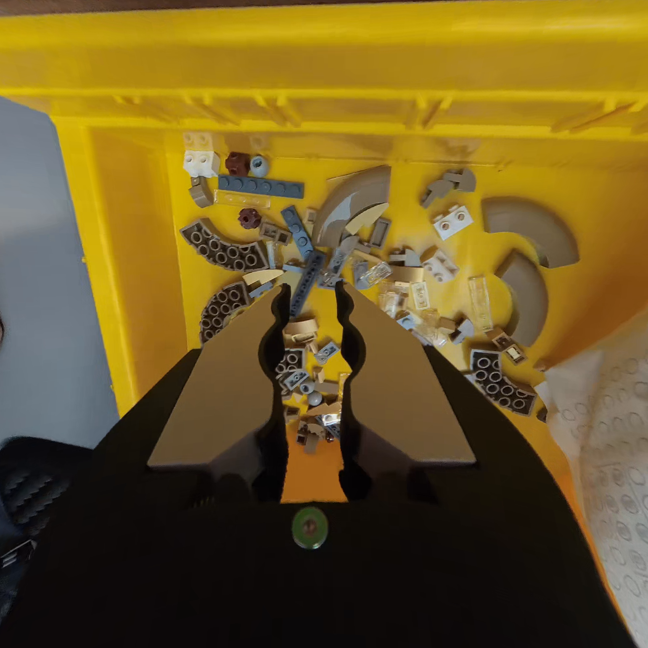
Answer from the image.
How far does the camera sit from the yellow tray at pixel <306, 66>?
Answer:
The range from the camera to the yellow tray at pixel <306, 66> is 7.3 cm.
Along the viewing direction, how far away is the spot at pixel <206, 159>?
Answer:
Along the camera's viewing axis, the spot at pixel <206, 159> is 15.5 cm out.
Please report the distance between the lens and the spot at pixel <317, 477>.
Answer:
Seen from the camera, the spot at pixel <317, 477> lies at a depth of 19.9 cm.
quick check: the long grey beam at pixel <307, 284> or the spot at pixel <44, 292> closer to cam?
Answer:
When the long grey beam at pixel <307, 284> and the spot at pixel <44, 292> are compared by distance to the camera, the closer is the long grey beam at pixel <307, 284>.
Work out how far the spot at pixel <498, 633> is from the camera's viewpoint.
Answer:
From the viewpoint of this photo, the spot at pixel <498, 633> is 4.2 cm away.
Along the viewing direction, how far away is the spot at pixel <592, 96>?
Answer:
Seen from the camera, the spot at pixel <592, 96> lies at a depth of 7.7 cm.
